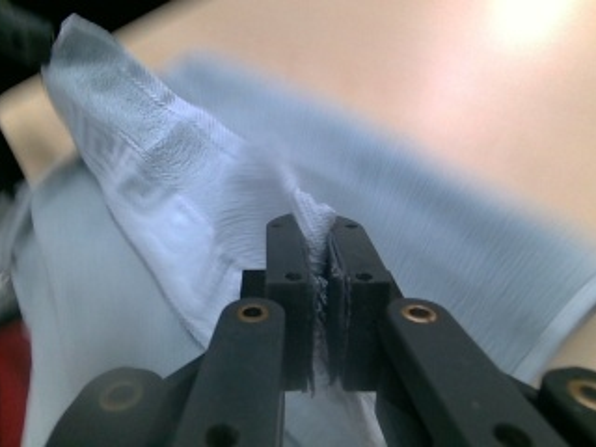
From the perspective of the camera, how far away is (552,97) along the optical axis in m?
0.275

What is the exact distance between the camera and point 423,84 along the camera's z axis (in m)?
0.312

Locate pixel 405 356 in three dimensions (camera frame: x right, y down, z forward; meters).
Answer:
(0.017, 0.021, 0.064)

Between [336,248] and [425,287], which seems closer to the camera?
[336,248]

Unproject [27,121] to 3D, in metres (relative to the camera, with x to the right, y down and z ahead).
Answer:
(-0.299, -0.112, 0.428)

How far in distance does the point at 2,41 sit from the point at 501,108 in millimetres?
332

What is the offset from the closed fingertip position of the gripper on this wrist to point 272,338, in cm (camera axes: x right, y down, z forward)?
(-0.6, 1.2, -4.8)

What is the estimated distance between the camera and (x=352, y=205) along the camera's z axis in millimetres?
240

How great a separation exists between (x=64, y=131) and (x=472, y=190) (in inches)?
15.19

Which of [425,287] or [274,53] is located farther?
[274,53]

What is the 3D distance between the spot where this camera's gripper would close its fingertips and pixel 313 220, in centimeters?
1.7

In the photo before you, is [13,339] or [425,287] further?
[13,339]

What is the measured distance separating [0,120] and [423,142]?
465 mm

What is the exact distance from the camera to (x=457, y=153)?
10.31 inches

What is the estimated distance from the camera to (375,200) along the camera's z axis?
0.773 feet

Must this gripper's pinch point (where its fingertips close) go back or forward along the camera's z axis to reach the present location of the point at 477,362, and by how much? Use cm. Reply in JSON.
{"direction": "back", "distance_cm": 5.2}

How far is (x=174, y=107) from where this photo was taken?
25.7cm

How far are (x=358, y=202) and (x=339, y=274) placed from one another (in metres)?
0.157

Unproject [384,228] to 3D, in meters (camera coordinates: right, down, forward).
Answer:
(0.047, 0.003, 0.224)

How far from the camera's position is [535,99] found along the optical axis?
0.276m

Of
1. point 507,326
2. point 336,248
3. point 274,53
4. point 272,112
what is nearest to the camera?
point 336,248

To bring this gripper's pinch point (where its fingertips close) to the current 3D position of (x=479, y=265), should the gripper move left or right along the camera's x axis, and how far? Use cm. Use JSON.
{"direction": "right", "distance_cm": 8.4}

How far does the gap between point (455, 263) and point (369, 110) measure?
0.151m

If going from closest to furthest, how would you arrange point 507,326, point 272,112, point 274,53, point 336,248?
point 336,248 < point 507,326 < point 272,112 < point 274,53

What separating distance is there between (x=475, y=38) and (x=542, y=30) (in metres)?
0.047

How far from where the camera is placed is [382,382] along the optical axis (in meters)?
0.079

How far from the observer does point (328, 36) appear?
39.4cm
